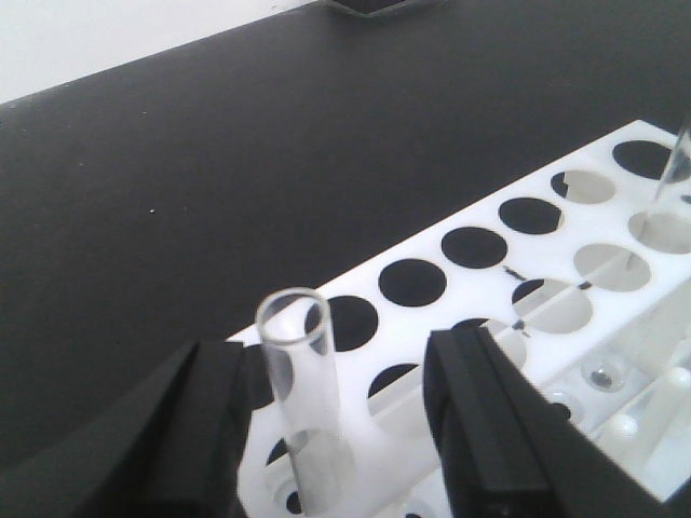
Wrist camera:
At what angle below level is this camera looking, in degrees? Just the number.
45
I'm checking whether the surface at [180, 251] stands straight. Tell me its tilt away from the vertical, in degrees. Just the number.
90
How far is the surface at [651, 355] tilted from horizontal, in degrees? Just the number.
73
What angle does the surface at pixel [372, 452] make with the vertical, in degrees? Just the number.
86
